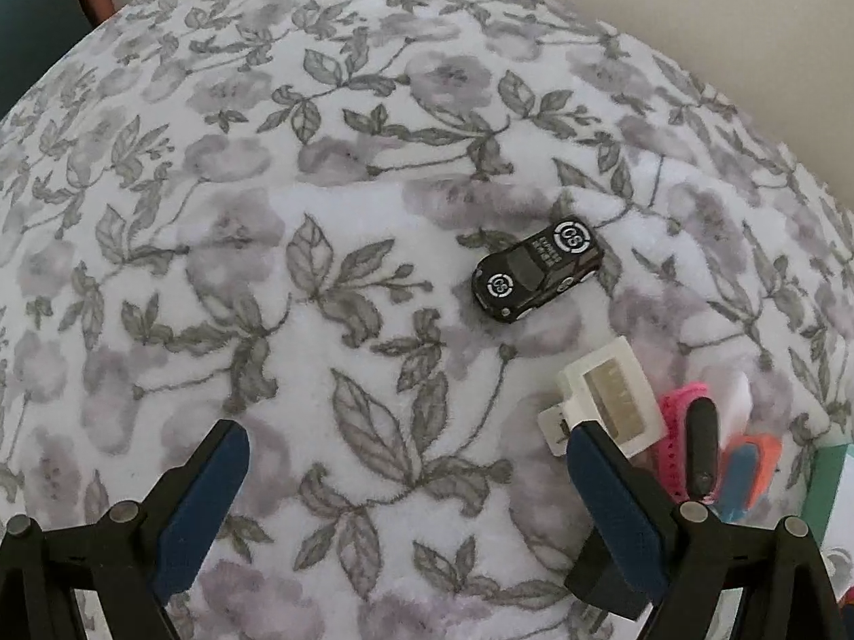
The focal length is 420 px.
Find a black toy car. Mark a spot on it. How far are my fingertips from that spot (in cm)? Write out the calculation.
Where the fingertips would meet: pixel (404, 419), depth ≈ 13.1 cm
Black toy car: pixel (535, 267), depth ≈ 18.7 cm
Ahead = object depth - fingertip depth = 18.7 - 13.1 = 5.6 cm
Right of the fingertips ≈ 6.1 cm
Down from the fingertips ≈ -5.5 cm
Distance = √(ahead² + right² + down²) = √(5.6² + 6.1² + (-5.5)²) = 9.9 cm
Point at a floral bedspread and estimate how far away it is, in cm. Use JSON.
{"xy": [270, 250], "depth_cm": 21.7}
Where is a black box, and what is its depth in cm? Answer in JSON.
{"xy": [600, 579], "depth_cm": 13.5}
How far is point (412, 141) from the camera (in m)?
0.245
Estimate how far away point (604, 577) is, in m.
0.134
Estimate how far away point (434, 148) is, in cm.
24.3
